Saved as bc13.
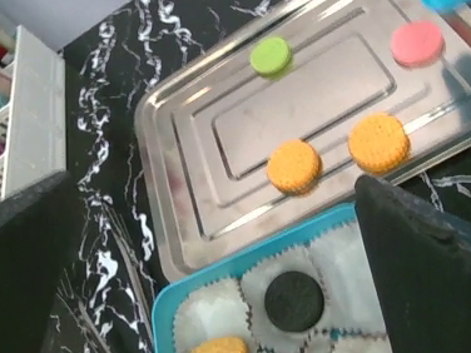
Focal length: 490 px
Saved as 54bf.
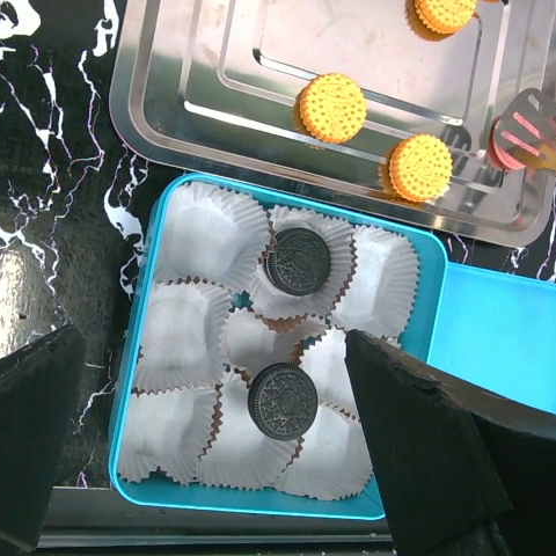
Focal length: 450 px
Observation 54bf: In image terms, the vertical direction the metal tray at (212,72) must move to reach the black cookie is down.
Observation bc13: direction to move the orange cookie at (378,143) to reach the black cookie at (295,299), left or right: left
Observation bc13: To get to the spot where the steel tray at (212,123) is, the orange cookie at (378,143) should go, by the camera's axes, 5 in to the left, 1 in up and 5 in forward.
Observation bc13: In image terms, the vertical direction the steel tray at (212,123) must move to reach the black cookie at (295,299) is down.
